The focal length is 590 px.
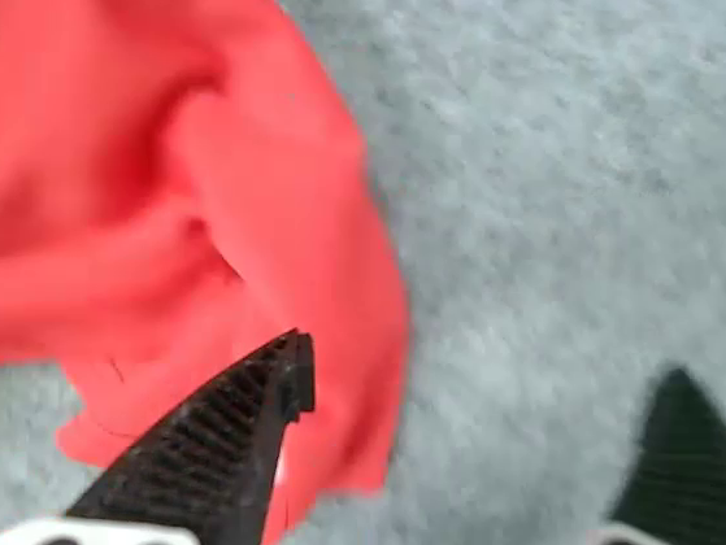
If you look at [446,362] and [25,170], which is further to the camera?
[446,362]

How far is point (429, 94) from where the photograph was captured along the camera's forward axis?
0.643ft

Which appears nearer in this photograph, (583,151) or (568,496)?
(583,151)

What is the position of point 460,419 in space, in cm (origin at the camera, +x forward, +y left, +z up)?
(22.7, -3.7, -5.6)

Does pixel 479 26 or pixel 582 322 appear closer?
pixel 479 26

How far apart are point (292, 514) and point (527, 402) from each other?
9.8 cm

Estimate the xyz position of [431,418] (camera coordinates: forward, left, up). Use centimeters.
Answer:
(22.6, -2.6, -5.6)

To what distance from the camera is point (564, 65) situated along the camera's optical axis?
197 millimetres

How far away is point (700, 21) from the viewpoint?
0.647ft

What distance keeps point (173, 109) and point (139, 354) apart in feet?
0.28

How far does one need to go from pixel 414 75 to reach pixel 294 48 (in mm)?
40

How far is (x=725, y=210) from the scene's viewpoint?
216 mm

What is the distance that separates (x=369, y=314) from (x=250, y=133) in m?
0.07

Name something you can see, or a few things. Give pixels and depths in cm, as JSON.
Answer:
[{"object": "red shirt", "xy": [138, 164], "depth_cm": 19.1}]

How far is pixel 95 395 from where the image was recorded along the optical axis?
0.21m

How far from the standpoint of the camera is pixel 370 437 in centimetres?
22.2

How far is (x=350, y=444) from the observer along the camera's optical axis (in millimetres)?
219

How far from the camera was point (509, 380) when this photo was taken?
22.5 cm
